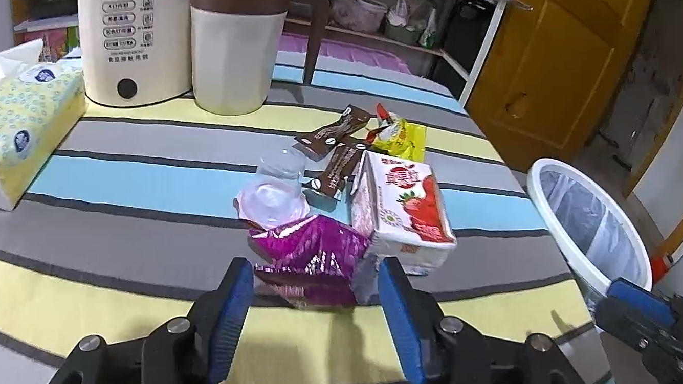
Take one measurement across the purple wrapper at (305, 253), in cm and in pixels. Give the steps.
Actual span ≈ 3.4 cm
Endpoints: (298, 286), (314, 215)
Span in the image = sqrt((314 - 298)^2 + (286 - 215)^2) = 73 px
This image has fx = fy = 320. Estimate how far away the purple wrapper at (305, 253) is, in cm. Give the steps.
Depth = focal length * actual span / span in the image = 320 * 3.4 / 73 = 14.9 cm
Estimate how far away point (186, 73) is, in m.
0.278
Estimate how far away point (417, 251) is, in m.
0.166
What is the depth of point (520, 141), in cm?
123.9
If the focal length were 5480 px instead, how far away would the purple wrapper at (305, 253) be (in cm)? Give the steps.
Depth = focal length * actual span / span in the image = 5480 * 3.4 / 73 = 255.2 cm
